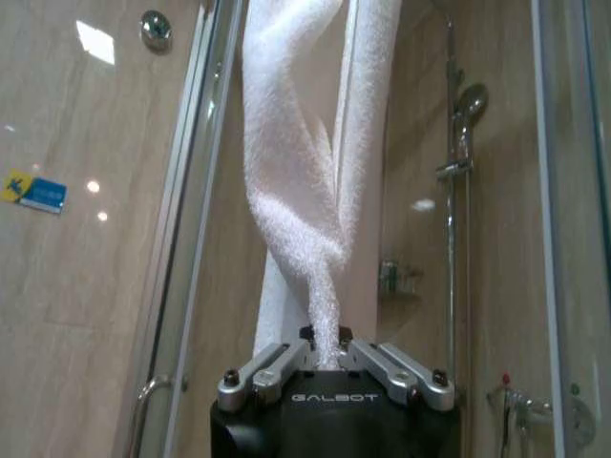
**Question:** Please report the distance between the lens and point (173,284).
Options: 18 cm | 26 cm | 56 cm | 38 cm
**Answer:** 56 cm

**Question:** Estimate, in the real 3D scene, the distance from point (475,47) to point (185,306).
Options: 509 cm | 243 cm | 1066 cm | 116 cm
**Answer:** 116 cm

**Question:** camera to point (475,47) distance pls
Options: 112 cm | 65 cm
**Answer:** 112 cm

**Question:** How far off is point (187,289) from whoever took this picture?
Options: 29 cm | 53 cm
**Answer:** 53 cm

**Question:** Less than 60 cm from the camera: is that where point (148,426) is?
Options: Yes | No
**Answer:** Yes

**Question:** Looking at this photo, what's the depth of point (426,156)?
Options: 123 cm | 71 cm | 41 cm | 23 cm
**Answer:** 123 cm

